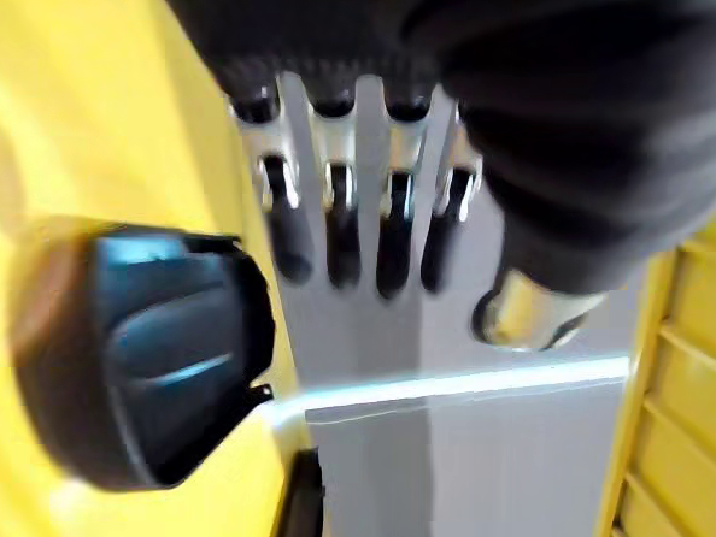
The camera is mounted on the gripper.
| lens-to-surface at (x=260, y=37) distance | 63mm |
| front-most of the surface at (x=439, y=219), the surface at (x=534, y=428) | The surface at (x=439, y=219) |
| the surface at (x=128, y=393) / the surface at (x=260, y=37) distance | 184mm |
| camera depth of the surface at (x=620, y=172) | 46mm |
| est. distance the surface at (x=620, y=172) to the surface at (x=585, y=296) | 33mm |
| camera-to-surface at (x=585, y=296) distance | 71mm |
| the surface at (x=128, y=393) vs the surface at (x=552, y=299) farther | The surface at (x=128, y=393) |
